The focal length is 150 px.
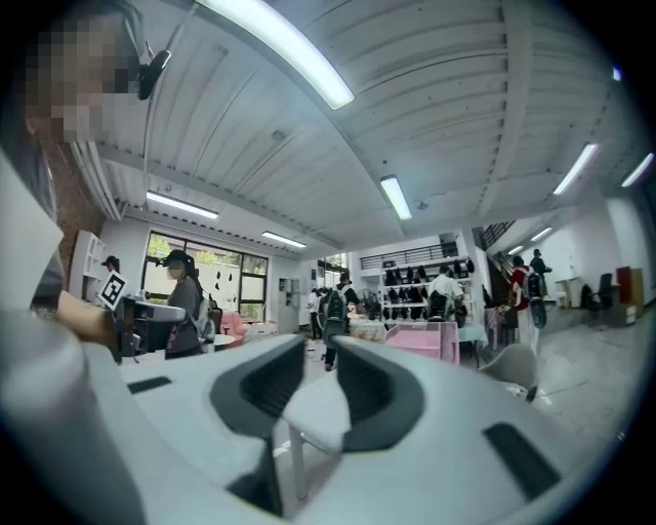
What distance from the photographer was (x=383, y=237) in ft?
12.383

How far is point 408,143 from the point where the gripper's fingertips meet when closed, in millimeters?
2090

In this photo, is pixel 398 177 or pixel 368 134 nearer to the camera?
pixel 368 134

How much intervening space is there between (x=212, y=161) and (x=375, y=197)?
2432 millimetres

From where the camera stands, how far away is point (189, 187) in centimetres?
173.3

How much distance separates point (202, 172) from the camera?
1702 millimetres

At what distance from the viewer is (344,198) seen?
94.40 inches

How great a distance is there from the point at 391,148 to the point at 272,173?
60.33 inches

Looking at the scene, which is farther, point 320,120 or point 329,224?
point 329,224

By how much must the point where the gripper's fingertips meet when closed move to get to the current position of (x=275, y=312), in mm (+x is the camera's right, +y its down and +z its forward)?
(-1374, 1398, 4293)

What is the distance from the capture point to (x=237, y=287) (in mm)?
3976

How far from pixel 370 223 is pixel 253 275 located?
137.26 inches

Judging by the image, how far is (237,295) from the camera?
12.897 feet

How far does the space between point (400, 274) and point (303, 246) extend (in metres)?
2.266

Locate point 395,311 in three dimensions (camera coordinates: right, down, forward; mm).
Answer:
(1527, 990, 2963)

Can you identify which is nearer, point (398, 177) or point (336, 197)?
point (398, 177)

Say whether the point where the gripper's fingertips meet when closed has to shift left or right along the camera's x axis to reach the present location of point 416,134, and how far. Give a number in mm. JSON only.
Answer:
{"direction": "right", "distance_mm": 1017}

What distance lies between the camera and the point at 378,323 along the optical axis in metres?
2.509

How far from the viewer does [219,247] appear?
3788 millimetres

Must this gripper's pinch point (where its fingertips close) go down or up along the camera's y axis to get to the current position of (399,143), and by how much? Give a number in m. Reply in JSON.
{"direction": "up", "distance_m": 1.387}

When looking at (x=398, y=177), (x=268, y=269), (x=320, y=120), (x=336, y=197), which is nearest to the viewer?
(x=320, y=120)

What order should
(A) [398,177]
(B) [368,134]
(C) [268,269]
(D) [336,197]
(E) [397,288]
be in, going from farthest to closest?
(C) [268,269] → (E) [397,288] → (D) [336,197] → (A) [398,177] → (B) [368,134]

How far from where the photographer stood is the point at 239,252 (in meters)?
4.157

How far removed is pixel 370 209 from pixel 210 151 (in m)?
2.609

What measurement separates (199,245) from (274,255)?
7.042 ft

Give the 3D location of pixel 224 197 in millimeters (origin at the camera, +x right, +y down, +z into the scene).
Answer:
(-1557, -1070, 2153)

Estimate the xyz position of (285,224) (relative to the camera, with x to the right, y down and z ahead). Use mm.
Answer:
(-739, -809, 3067)
